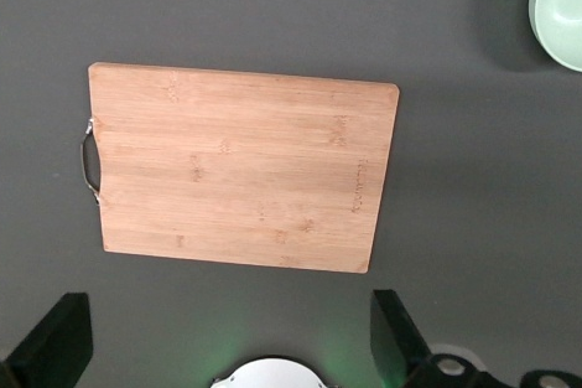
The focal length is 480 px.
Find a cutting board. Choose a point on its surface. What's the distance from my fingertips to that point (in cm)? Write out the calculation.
Where the fingertips would meet: at (232, 322), depth ≈ 16.4 cm
Cutting board: at (239, 167), depth ≈ 54.6 cm
Ahead = object depth - fingertip depth = 54.6 - 16.4 = 38.2 cm
Right of the fingertips ≈ -1.6 cm
Down from the fingertips ≈ -3.1 cm
Straight-line distance = √(ahead² + right² + down²) = √(38.2² + (-1.6)² + (-3.1)²) = 38.4 cm
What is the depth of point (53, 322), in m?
0.13
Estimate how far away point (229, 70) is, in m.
0.52
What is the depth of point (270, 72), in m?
0.51
